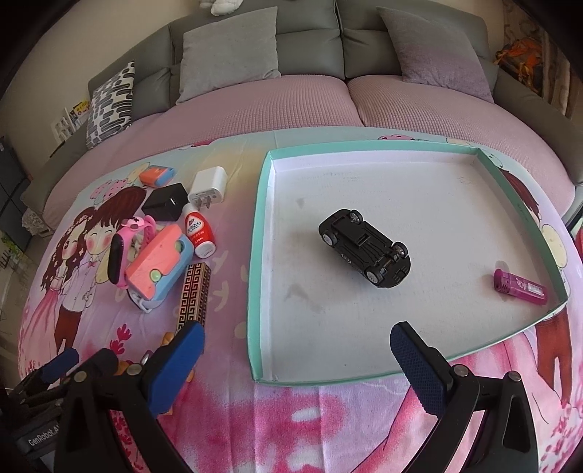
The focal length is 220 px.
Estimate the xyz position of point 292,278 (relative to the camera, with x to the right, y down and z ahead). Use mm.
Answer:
(-2, 17, 180)

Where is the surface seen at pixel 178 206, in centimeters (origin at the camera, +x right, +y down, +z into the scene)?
(-14.3, -6.2, 24.3)

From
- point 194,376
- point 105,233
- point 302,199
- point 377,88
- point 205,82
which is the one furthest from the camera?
point 205,82

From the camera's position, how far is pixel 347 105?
422 millimetres

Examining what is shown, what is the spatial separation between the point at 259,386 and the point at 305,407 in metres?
0.04

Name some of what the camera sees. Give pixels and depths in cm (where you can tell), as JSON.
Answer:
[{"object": "patterned box", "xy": [193, 295], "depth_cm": 17.3}, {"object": "upside-down black toy car", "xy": [364, 253], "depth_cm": 15.4}, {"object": "small red bottle", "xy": [199, 229], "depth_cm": 20.6}, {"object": "magenta lighter", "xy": [519, 286]}, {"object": "pink-blue toy", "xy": [160, 266], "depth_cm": 16.7}, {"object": "shallow teal-rimmed white box", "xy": [257, 233], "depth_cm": 17.8}]

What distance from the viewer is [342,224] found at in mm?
166

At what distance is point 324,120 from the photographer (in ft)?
1.22

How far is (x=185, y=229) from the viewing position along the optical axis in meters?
0.23

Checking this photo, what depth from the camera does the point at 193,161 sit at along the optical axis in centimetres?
31.5

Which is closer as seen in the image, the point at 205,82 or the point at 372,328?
the point at 372,328

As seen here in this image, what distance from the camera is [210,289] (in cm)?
18.9

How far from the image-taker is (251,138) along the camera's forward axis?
1.064 feet

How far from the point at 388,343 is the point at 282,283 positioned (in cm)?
9.4

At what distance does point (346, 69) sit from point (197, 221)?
87.3 cm

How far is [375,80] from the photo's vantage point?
530mm

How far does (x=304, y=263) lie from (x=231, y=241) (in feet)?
0.26

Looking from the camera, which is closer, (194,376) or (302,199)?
(194,376)
